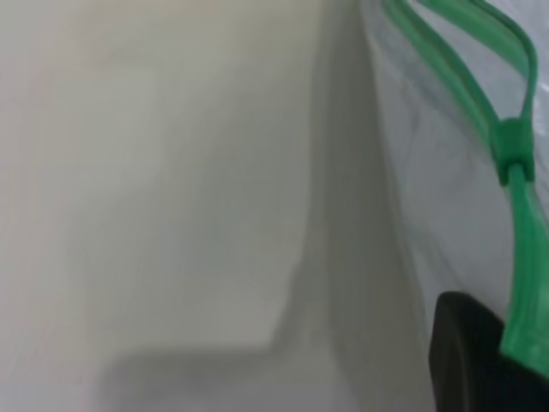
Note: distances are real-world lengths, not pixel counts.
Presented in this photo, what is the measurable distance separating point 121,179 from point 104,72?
53mm

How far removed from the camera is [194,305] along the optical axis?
21.5 centimetres

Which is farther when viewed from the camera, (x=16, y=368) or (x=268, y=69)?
(x=268, y=69)

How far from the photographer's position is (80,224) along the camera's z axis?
0.219 metres

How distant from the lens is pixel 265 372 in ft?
0.682

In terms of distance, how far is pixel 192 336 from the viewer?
21.1 centimetres

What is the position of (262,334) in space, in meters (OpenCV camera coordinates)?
(-0.007, 0.050, 0.214)

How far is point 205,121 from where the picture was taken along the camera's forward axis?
0.241 metres

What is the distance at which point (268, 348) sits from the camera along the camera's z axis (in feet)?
0.696

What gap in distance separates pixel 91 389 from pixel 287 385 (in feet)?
0.245

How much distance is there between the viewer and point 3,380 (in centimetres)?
19.7

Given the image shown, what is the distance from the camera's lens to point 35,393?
0.647 ft

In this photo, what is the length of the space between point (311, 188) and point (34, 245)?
0.389 ft

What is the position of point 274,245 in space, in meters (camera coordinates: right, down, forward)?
(-0.002, 0.014, 0.228)

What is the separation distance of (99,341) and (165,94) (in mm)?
112
